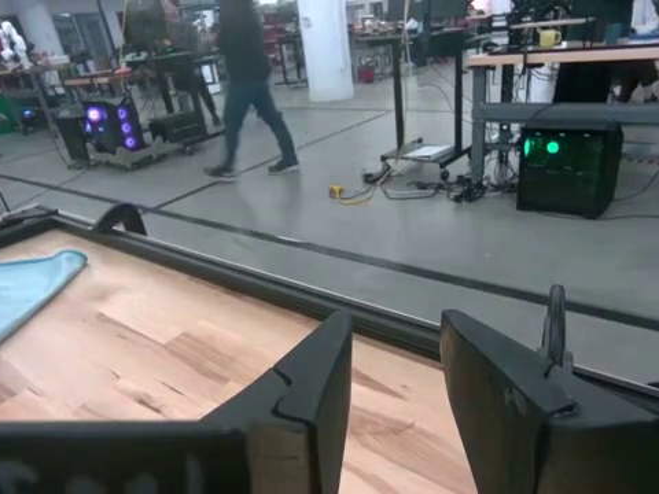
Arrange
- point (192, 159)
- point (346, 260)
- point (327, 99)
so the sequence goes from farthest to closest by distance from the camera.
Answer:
point (327, 99), point (192, 159), point (346, 260)

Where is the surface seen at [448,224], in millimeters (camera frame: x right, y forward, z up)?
(682, 2518, 130)

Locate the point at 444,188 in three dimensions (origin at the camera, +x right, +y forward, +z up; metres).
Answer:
(0.787, 3.011, 0.400)

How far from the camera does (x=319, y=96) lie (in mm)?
5705

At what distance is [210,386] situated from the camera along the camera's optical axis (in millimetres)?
355

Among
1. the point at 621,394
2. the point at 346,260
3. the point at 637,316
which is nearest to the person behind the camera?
the point at 621,394

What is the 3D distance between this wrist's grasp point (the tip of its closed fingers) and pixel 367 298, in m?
1.851

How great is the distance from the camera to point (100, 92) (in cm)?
449.8

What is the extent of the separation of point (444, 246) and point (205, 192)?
197.2 centimetres

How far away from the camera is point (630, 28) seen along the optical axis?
8.042 ft

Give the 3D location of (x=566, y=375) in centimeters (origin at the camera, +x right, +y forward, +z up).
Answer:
(3.7, 6.7, -2.0)

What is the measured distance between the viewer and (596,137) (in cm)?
222.5

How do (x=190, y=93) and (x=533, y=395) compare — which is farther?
(x=190, y=93)

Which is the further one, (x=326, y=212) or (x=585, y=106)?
(x=326, y=212)

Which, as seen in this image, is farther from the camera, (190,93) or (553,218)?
(190,93)

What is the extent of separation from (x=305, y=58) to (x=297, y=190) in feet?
9.729

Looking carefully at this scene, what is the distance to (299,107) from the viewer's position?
19.246 feet

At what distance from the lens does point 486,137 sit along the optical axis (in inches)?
111.89

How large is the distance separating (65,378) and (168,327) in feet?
0.302

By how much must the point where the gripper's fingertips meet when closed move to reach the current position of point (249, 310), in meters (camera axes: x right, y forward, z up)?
(-0.095, 0.336, -0.044)

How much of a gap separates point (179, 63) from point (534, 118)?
3.406 meters

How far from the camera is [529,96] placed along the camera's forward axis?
2.717 metres

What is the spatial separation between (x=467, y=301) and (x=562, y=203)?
1.078 m

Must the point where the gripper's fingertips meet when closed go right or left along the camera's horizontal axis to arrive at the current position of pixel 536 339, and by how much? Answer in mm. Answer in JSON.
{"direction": "right", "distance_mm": 732}

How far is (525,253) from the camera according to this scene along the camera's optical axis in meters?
2.123

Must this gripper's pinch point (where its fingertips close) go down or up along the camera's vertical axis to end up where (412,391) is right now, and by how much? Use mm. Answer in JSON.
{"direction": "down", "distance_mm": 87}

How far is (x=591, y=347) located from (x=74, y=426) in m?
1.749
